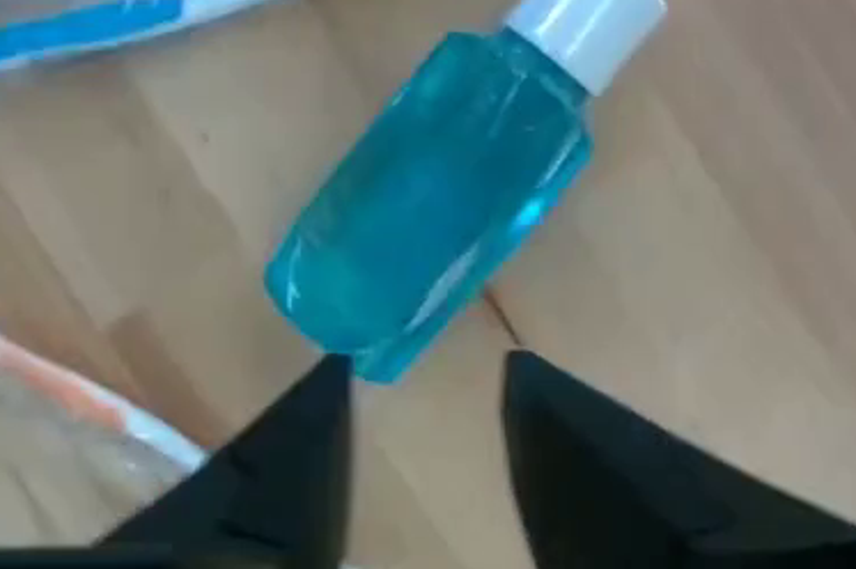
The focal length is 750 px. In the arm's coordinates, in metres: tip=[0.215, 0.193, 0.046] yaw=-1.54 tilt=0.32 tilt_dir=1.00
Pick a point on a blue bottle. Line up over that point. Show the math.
Blue bottle: pixel (441, 203)
Where the gripper would land: (488, 303)
Error right in the picture ≈ -0.007 m
Error up in the picture ≈ 0.024 m
Picture right, in the arm's axes = (cos(yaw), sin(yaw)) = (cos(-1.54), sin(-1.54)) = (0.031, -1.000)
Picture up, in the arm's axes = (-sin(yaw), cos(yaw)) = (1.000, 0.031)
Move = error right * picture right + error up * picture up = -0.007 * (0.031, -1.000) + 0.024 * (1.000, 0.031) = (0.024, 0.008) m
Target = tip + move = (0.215, 0.193) + (0.024, 0.008) = (0.239, 0.201) m
Distance to move = sqrt(0.024^2 + 0.008^2) = 0.025 m
Lined up to begin with (within 0.02 m)? 0.025 >= 0.02, so no
